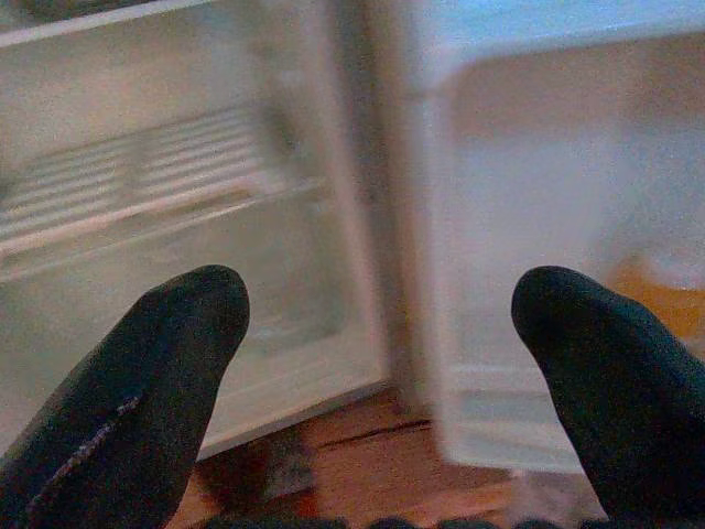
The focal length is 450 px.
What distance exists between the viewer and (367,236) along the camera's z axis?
37.1cm

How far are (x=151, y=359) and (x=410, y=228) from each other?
20.9cm

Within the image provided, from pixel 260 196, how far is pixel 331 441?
294 mm

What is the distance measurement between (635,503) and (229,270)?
0.083m

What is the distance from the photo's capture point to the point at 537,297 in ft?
0.318

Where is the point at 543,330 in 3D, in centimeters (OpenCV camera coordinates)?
(4.0, 1.4, 9.5)

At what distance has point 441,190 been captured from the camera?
0.761ft

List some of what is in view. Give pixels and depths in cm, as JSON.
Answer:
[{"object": "fridge", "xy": [166, 198], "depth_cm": 40.7}]

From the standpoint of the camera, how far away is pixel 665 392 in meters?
0.062

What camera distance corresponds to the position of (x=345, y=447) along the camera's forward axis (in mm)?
515

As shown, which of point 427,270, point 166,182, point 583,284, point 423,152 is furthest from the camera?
point 166,182

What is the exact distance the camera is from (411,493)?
468mm

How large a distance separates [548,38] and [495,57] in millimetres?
22

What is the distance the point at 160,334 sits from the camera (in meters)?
0.068

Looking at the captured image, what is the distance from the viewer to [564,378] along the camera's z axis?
0.087 metres

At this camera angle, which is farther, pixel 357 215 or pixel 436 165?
pixel 357 215

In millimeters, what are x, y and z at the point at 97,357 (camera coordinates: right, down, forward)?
(-38, 14, 65)

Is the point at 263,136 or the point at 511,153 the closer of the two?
the point at 511,153
